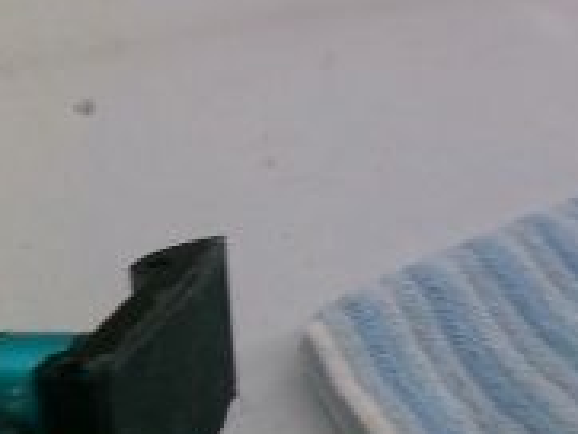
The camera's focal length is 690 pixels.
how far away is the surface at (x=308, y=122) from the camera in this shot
22.3 centimetres

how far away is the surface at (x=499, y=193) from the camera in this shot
20.5 centimetres

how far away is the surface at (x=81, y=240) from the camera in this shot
18.4 centimetres

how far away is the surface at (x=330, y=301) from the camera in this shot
17.3 centimetres

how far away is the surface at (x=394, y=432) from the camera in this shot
14.4 centimetres

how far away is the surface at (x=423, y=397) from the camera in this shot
15.2 centimetres

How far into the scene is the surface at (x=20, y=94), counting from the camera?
22.3 centimetres

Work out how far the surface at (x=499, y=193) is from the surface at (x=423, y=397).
7.9 centimetres

